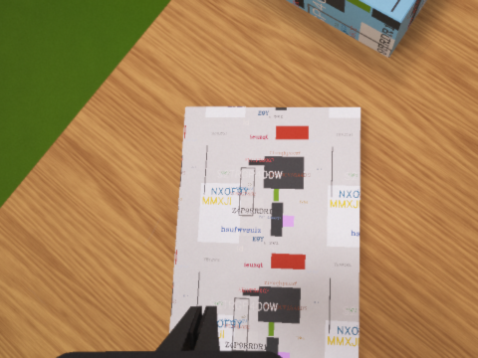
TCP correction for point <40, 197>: left: 0.152 m, up: 0.009 m
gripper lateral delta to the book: right: 0.026 m
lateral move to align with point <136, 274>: left: 0.073 m
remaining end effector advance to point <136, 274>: 0.112 m
